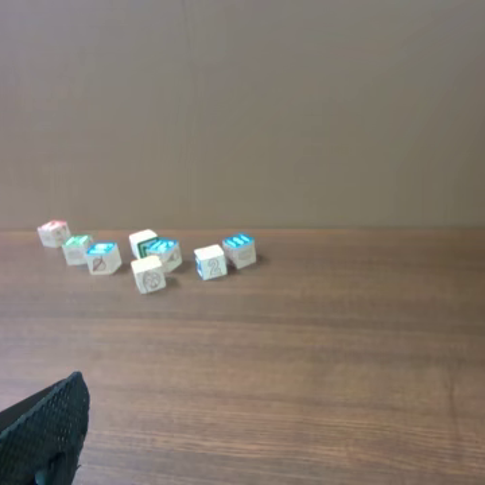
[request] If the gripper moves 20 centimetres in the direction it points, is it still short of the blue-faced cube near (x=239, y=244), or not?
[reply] Yes
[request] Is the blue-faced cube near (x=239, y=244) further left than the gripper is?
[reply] Yes
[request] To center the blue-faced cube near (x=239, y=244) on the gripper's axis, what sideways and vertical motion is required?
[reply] Left 7.6 centimetres, then down 15.4 centimetres
